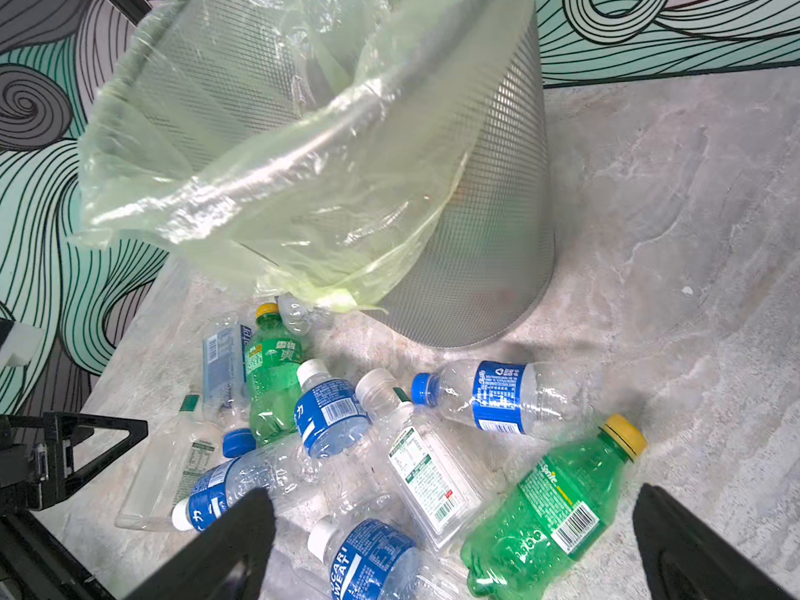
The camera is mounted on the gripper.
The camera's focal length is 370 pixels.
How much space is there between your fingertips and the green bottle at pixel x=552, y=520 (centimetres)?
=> About 19.6 centimetres.
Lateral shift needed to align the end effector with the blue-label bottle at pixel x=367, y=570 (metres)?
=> Left: 0.061 metres.
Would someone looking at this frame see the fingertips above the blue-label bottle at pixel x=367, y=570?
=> Yes.
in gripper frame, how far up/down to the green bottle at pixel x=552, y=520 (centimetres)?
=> Down: 15.3 centimetres.
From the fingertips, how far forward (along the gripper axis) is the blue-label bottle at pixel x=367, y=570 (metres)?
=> About 0.101 metres.
